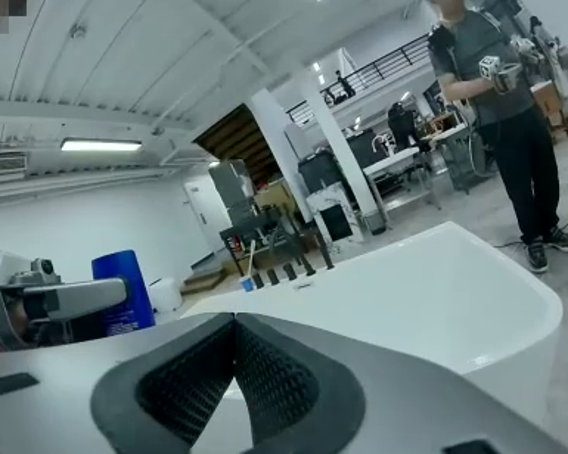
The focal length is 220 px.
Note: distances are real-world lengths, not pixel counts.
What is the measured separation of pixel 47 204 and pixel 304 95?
4342 millimetres

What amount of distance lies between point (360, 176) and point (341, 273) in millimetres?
2280

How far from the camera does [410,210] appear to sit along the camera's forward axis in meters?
3.169

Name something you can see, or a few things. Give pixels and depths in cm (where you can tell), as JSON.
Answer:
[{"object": "bathtub", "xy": [455, 277]}, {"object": "bottle", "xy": [115, 267], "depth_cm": 17.3}]

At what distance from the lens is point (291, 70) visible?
2.849m

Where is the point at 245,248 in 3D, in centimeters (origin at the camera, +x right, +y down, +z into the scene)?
(-67.1, 38.7, 391.4)

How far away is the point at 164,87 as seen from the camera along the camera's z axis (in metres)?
2.264

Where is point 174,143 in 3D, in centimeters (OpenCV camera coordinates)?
(-213.5, -166.5, 385.8)

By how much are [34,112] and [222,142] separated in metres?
3.458

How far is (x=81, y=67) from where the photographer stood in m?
1.216

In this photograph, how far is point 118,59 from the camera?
1.432 metres

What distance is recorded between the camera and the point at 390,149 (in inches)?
114.71

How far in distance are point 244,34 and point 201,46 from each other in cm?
55.7

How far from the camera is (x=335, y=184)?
2.749 m

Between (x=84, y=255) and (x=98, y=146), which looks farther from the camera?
(x=84, y=255)

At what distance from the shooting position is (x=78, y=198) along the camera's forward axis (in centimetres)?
277.0

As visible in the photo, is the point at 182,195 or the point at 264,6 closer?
the point at 264,6

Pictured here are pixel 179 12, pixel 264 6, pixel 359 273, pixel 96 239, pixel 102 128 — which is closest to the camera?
pixel 359 273
